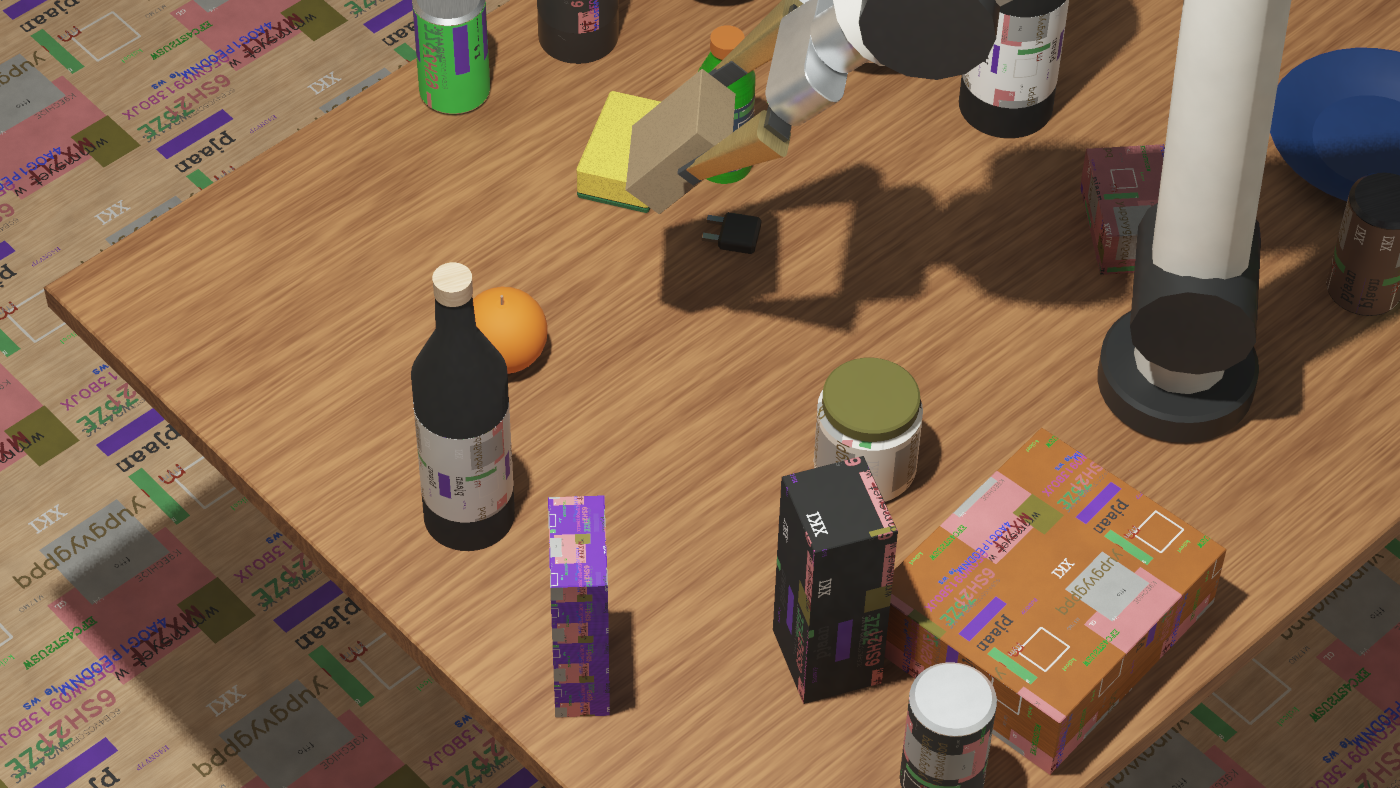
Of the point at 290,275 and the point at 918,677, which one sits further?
the point at 290,275

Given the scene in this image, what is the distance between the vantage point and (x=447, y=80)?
2.86 metres

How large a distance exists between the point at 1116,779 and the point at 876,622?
103.4 cm

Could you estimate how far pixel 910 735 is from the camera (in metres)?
2.38

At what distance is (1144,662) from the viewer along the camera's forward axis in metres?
2.50

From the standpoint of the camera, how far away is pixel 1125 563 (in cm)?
249.9

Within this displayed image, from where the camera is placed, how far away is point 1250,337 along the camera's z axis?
2568mm

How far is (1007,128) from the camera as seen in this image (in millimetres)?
2883

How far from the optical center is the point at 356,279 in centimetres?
277.4

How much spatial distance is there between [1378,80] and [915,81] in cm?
43.3

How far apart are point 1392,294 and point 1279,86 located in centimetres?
26.7

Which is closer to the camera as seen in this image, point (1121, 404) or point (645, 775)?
point (645, 775)

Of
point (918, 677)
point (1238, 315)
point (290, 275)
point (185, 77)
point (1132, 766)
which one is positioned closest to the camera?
point (918, 677)

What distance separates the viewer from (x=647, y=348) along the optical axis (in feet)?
8.96

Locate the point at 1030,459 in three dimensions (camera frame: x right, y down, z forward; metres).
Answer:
(0.270, 0.054, 2.564)

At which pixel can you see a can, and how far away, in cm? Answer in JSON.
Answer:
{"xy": [948, 728], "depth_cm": 234.5}

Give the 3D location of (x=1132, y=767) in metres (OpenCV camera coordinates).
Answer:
(0.470, 0.406, 3.407)

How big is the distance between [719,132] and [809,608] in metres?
0.41
